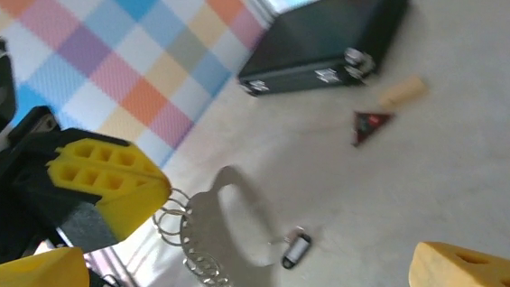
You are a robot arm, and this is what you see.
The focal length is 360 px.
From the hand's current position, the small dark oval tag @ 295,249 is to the right.
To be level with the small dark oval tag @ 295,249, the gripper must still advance 25.8 centimetres.
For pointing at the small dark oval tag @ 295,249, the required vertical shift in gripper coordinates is down.
